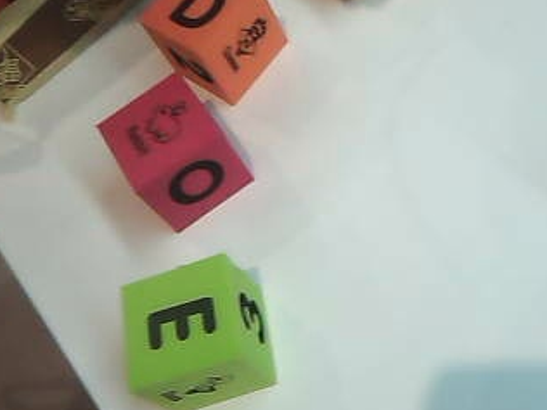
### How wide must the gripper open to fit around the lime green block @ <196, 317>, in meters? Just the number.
0.07

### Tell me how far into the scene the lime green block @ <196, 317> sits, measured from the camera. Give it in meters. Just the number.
0.34

